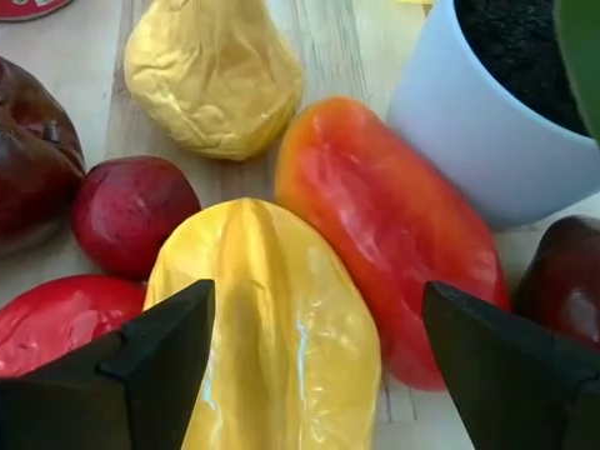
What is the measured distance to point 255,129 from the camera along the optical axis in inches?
6.24

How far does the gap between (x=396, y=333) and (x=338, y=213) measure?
0.044m

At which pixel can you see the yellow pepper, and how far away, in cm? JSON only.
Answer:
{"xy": [261, 326], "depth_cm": 10.9}

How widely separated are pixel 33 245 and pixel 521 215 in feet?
0.616

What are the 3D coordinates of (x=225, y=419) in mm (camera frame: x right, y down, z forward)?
(-19, 49, 101)

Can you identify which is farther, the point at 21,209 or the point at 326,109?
the point at 326,109

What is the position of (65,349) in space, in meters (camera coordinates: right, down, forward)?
(-0.068, 0.036, 0.114)

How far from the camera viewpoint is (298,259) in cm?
12.3

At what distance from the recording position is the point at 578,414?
0.059m

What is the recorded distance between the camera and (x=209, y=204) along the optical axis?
18.3 centimetres

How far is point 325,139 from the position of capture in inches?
5.92

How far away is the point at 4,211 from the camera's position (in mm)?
125

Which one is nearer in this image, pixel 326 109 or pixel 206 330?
pixel 206 330

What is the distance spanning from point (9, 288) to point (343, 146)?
5.62 inches

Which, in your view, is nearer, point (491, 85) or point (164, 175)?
point (491, 85)

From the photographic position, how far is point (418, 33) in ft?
0.785

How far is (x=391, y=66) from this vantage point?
227 millimetres

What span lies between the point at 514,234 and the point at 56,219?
195 millimetres
